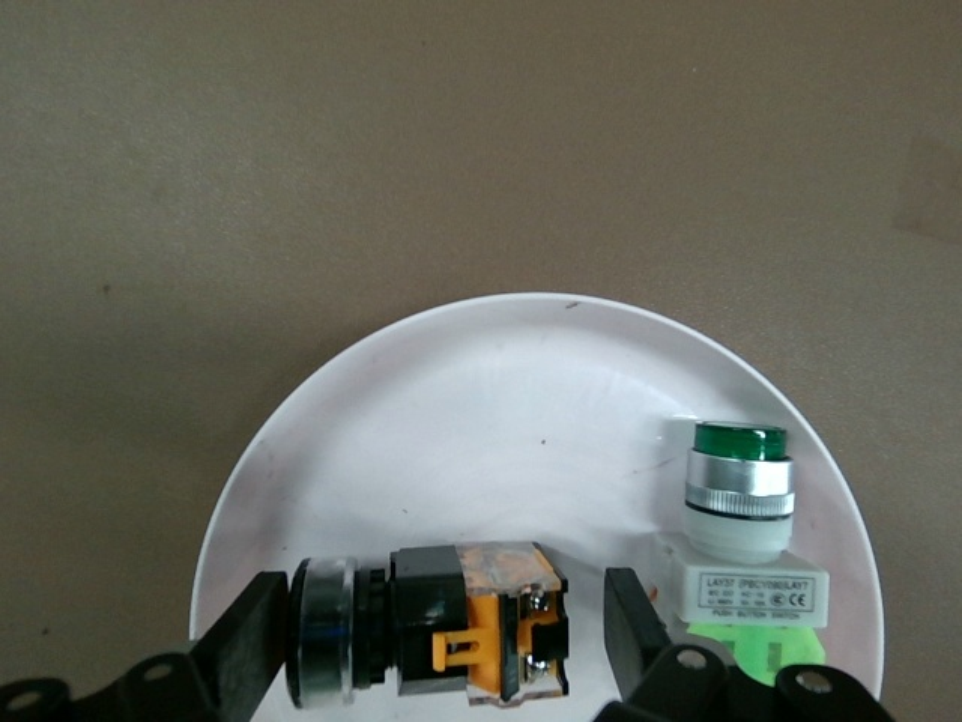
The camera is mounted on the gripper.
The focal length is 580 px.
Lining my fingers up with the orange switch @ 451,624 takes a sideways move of 0.1 inches right.
